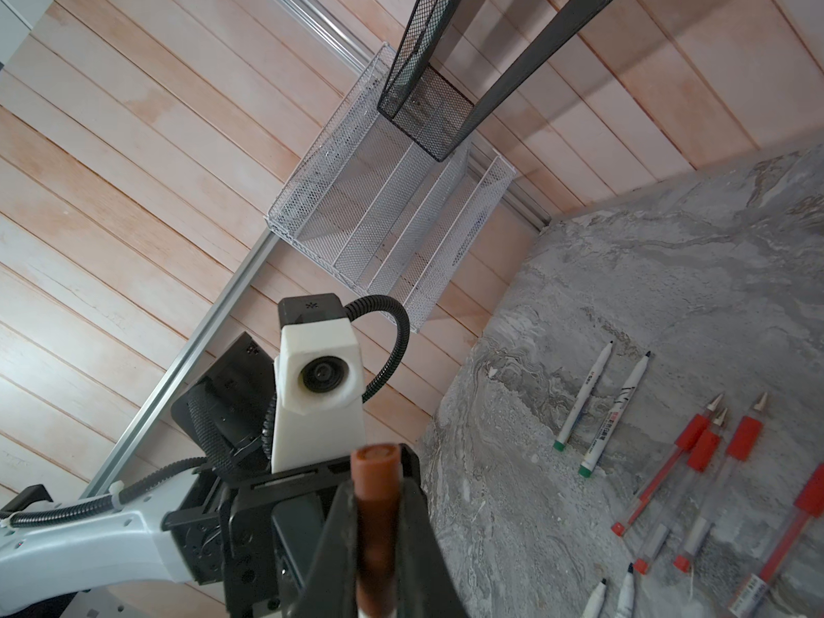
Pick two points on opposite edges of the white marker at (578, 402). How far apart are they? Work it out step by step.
Actual span ≈ 12.9 cm
Edges: (556, 449), (609, 342)
Span in pixels = √((609 − 556)² + (449 − 342)²) = 119 px
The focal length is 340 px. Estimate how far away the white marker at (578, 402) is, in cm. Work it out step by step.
Depth = focal length × actual span ÷ span in pixels = 340 × 12.9 ÷ 119 = 36.9 cm
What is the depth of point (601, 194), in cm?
60.0
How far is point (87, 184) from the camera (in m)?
0.599
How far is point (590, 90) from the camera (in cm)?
47.2
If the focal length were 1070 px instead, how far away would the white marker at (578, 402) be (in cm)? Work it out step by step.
Depth = focal length × actual span ÷ span in pixels = 1070 × 12.9 ÷ 119 = 116.0 cm
